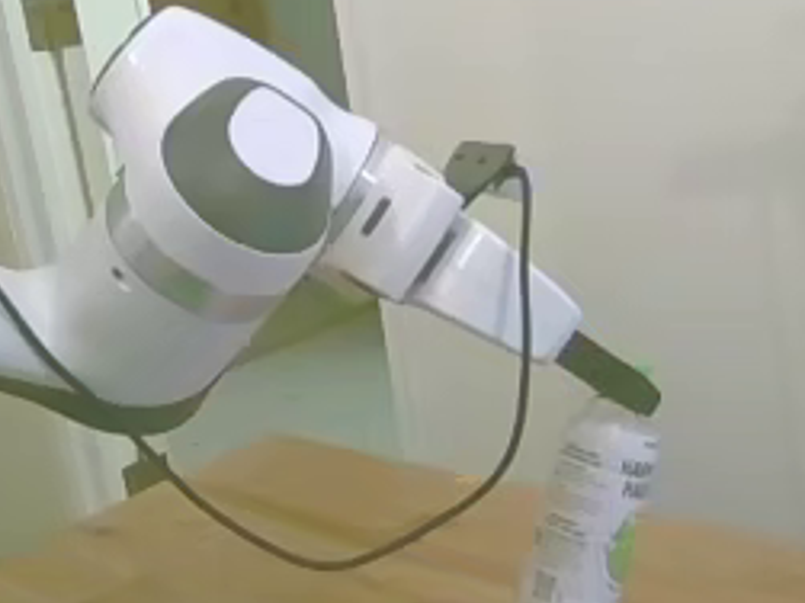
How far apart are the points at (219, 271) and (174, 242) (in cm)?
2.3
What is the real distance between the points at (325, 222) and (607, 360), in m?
0.209
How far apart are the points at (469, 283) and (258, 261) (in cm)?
11.1
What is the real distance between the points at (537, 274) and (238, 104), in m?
0.166
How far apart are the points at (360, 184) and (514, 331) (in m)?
0.113
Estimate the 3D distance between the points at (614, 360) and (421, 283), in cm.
14.7
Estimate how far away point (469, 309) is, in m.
0.620
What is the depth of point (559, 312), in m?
0.627
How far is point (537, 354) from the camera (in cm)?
63.0
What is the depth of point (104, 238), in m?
0.589
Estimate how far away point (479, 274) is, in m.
0.620
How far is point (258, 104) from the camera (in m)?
0.593
